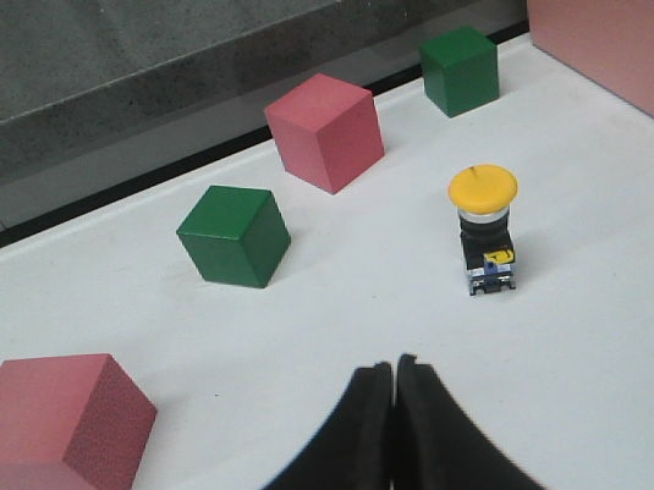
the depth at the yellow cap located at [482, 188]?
32.8 cm
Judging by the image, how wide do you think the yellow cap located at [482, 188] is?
3.7 cm
